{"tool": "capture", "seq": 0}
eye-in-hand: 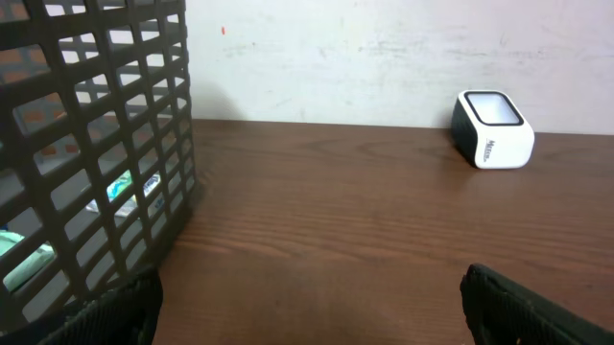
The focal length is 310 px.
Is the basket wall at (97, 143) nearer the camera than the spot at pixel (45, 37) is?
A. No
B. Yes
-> A
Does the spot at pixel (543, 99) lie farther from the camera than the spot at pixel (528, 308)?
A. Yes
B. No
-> A
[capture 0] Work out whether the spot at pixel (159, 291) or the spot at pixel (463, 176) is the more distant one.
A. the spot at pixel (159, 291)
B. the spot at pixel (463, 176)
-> B
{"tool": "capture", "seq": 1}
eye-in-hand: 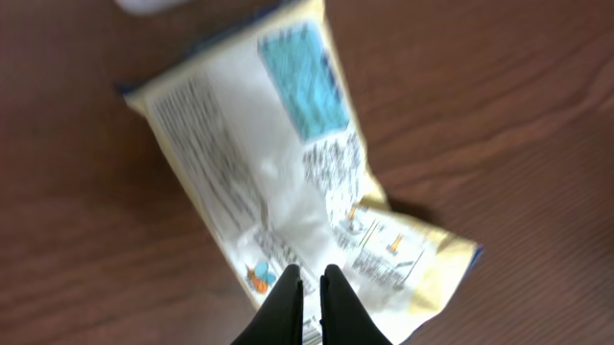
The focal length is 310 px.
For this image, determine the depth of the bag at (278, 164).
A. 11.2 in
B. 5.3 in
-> B
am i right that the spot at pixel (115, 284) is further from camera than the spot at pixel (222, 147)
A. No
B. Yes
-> B
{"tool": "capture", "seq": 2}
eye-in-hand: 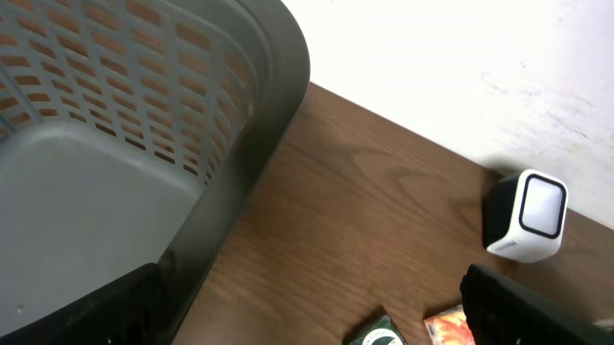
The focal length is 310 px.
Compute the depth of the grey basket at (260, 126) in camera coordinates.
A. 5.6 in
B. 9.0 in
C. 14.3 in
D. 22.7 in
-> A
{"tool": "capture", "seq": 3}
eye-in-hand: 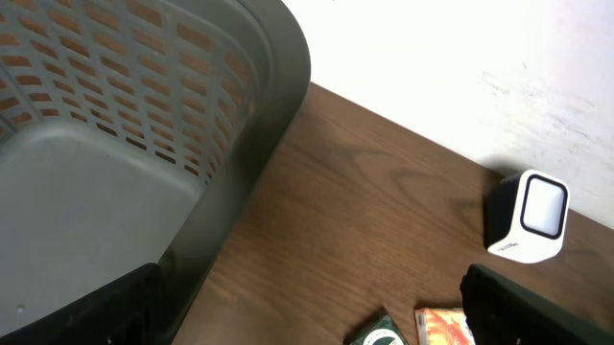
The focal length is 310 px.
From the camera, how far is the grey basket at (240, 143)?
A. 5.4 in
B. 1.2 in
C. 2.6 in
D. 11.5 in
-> A
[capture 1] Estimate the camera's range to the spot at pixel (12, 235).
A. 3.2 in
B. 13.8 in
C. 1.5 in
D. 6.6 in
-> D
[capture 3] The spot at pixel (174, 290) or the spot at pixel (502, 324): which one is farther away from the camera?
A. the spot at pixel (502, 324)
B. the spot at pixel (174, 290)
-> B
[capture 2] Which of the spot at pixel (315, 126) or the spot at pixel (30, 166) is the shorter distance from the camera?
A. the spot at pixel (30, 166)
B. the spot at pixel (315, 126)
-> A
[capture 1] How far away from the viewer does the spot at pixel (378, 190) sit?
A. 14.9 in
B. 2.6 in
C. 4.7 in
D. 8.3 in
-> D
